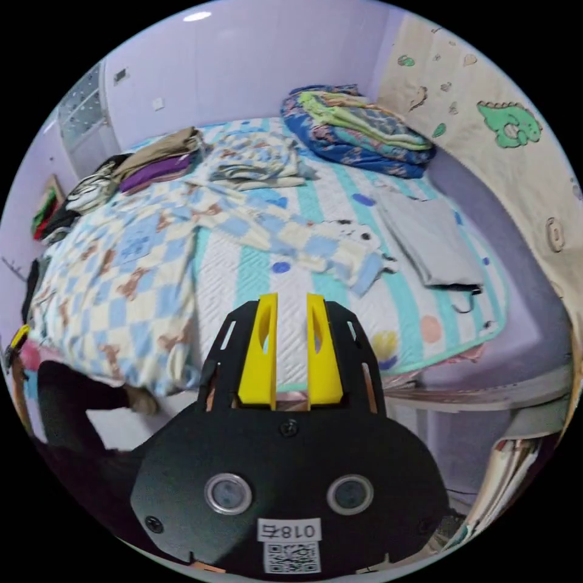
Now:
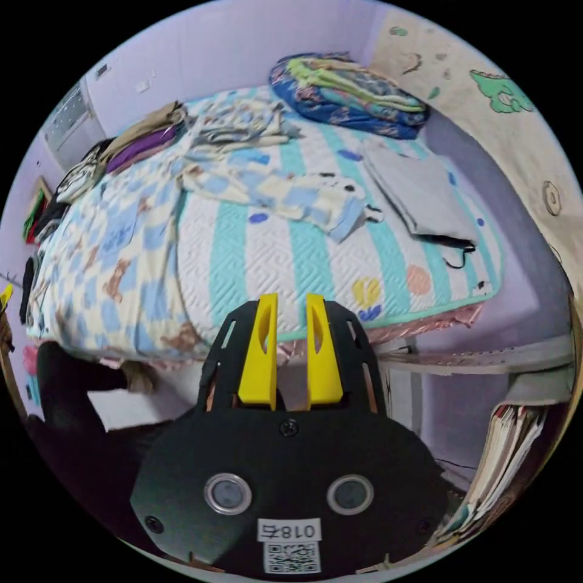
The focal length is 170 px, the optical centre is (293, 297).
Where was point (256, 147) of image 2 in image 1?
[274, 188]
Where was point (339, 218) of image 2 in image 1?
[360, 272]
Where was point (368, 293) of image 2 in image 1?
[386, 345]
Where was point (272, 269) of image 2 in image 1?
[297, 324]
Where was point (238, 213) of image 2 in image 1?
[261, 260]
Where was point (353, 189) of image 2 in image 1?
[369, 237]
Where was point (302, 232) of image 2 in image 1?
[324, 286]
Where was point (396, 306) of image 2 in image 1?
[411, 356]
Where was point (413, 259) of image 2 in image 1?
[426, 309]
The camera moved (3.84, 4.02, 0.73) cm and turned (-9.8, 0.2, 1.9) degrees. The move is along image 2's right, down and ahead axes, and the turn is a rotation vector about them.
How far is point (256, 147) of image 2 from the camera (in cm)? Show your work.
Match in image 1: (274, 188)
Lens distortion: too large to triangulate
Depth by eye ≈ 37.3 cm
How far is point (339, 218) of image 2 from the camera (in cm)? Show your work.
Match in image 1: (360, 272)
Lens distortion: small
Without the rotation = (360, 272) rotated by (9.8, -0.2, -1.9) degrees = (361, 239)
Shift in x = 361 − 339 = 22 px
Pixels from centre = 361 − 293 = 68 px
Depth = (focal length × move right − pixels from centre × move ahead) ÷ shift = (170 × 3.84 − 68 × 0.73) ÷ 22 = (652.8 − 49.64) ÷ 22 = 603.16 ÷ 22 = 27.4 cm
